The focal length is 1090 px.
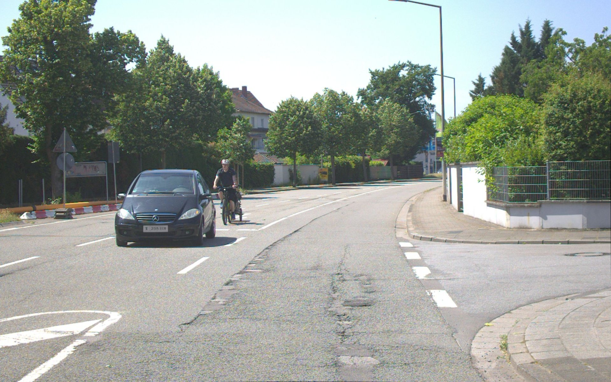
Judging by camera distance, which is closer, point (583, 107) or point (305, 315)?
point (305, 315)

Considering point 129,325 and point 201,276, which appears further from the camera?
point 201,276

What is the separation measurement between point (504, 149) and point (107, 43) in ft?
99.5

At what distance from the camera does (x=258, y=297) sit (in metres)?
13.2

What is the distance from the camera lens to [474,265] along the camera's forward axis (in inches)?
655

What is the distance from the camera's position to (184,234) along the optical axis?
71.8ft

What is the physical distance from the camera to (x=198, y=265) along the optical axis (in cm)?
1754

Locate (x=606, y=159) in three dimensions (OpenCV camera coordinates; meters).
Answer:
(6.64, -0.61, 23.92)

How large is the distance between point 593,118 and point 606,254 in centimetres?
655

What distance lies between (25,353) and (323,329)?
9.57ft

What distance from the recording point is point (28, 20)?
52.0 m

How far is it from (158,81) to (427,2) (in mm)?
21144

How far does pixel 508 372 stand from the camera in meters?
8.69

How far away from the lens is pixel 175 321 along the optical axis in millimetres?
11236

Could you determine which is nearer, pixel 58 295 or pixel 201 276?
pixel 58 295

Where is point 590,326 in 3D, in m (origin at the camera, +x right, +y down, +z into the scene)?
(2.70, 1.30, 10.25)

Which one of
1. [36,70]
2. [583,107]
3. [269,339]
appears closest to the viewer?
[269,339]

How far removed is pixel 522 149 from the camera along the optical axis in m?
26.4

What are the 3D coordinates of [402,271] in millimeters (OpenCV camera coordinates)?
(1458, 1239, 16061)

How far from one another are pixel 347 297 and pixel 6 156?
142 feet

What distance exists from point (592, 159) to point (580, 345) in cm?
1535

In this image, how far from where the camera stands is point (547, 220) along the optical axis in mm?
24342

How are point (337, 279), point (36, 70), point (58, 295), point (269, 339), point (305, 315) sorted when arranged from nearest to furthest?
point (269, 339)
point (305, 315)
point (58, 295)
point (337, 279)
point (36, 70)
